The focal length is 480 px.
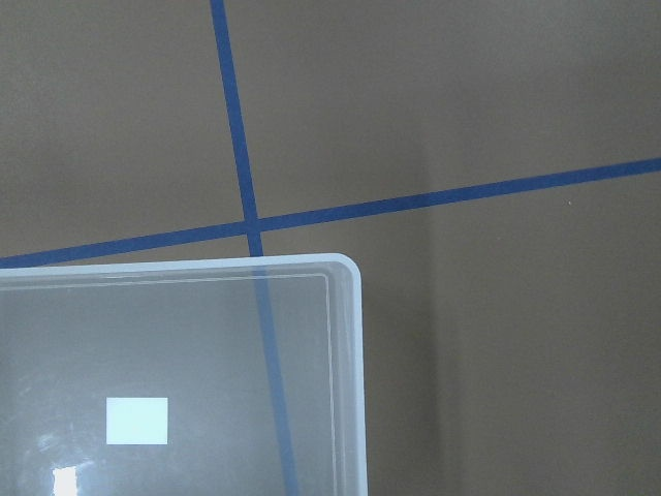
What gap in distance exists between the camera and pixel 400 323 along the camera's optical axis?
0.369 m

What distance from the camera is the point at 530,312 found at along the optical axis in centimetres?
37.1

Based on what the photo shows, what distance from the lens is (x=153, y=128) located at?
1.197ft

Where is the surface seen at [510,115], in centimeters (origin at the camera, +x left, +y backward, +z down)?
(-13.8, -37.0, -10.4)

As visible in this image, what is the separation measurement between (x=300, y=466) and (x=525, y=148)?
0.299 meters

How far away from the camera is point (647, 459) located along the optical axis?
1.222 feet

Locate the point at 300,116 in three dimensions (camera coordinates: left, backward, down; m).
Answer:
(0.024, -0.367, -0.103)

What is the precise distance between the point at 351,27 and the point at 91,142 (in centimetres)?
21.6

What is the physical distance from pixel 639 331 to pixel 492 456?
0.493 ft

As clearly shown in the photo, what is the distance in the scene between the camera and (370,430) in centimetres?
36.8

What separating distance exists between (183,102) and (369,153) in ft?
0.480

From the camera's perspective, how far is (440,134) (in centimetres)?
36.9

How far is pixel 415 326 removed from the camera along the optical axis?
369 mm

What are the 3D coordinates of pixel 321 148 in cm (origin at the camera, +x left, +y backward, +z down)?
(0.7, -36.7, -7.8)

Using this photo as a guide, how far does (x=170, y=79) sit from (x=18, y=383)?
25.8 centimetres

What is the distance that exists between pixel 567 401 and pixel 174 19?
421 mm

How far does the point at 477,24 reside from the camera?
1.211 feet

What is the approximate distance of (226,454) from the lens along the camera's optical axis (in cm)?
36.4
